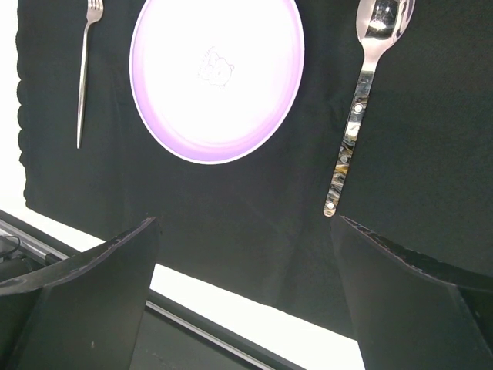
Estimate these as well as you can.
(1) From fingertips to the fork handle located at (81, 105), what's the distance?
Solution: The gap from the gripper tips to the fork handle located at (81, 105) is around 39.5 cm.
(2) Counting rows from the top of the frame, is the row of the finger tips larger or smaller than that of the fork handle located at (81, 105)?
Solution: The row number is larger for the finger tips.
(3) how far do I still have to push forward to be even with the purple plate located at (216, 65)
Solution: Along the tool axis, the purple plate sits beyond the tool tip by 23.4 cm.
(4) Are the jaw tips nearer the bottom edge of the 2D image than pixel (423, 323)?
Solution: No.
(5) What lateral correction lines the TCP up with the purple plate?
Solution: In the left-right direction, the purple plate is displaced from the claw by 3.3 cm to the left.
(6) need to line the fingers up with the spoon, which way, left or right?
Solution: Relative to the end effector, the spoon falls on the right.
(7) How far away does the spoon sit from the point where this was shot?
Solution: The spoon appears at a camera distance of 26.0 cm.
